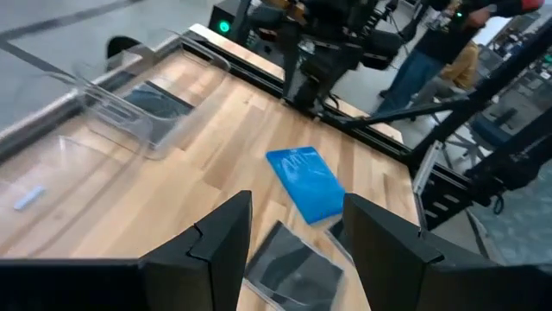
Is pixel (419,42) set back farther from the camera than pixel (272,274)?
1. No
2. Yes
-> 2.
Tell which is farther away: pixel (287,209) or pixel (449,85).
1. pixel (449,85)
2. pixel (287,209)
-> 1.
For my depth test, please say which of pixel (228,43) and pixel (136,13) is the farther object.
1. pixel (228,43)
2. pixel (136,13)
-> 2.
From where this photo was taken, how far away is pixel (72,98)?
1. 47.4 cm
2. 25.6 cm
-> 1.
